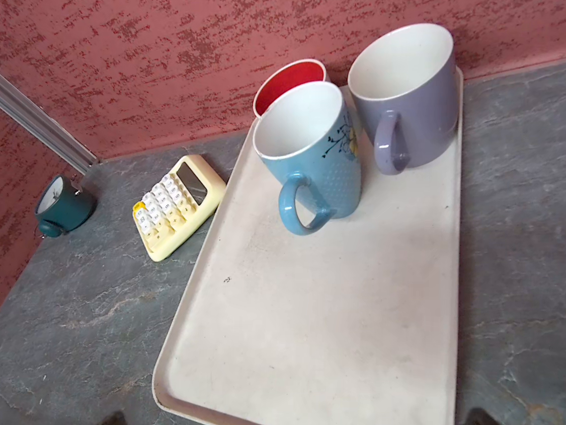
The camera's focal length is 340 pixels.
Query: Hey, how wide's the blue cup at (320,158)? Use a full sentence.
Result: The physical width of the blue cup at (320,158) comes out to 73 millimetres.
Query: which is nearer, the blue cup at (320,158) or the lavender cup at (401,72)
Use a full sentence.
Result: Of the blue cup at (320,158) and the lavender cup at (401,72), the lower depth value goes to the blue cup.
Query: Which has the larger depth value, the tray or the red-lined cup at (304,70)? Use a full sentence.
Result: Of the two, the tray and the red-lined cup at (304,70), the farther is the red-lined cup.
